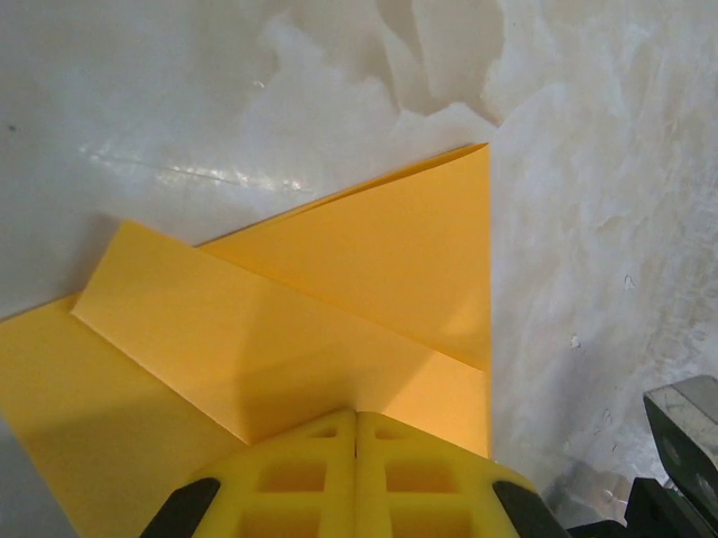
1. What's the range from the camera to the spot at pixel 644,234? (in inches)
7.8
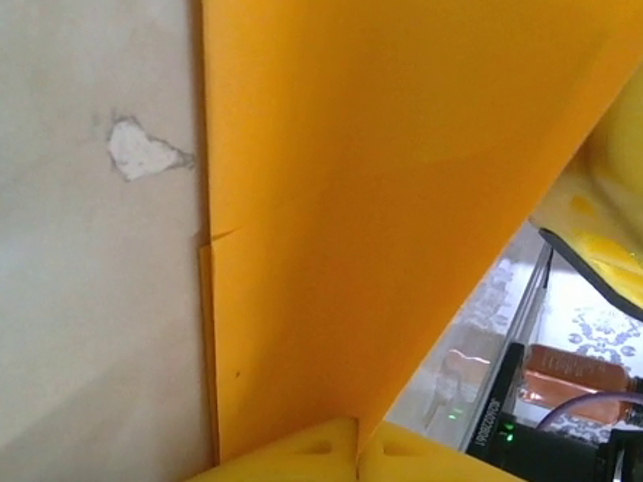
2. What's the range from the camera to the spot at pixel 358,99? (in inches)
2.4
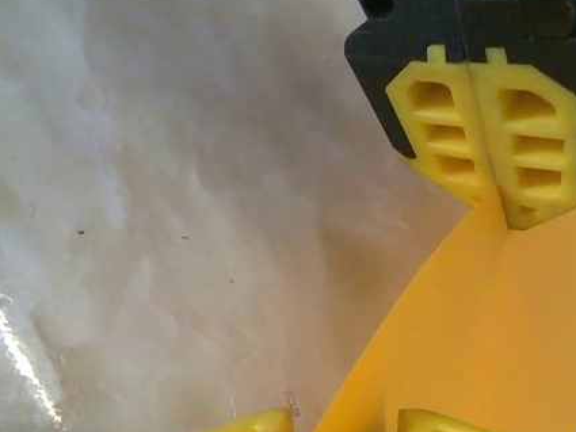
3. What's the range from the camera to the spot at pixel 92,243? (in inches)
5.2
